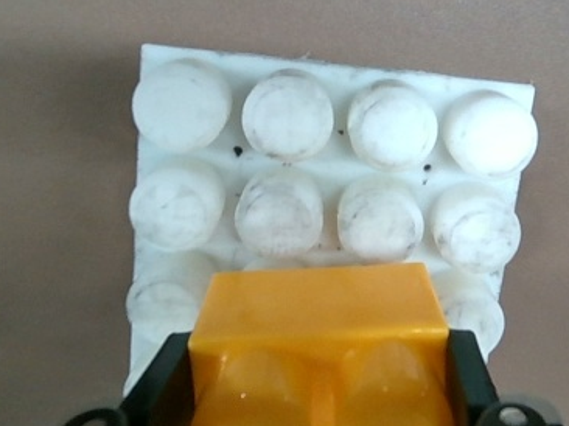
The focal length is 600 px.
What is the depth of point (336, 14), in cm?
19.6
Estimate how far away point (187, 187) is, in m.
0.188
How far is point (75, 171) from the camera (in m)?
0.201
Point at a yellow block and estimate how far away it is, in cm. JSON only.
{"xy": [310, 356], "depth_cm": 14.2}
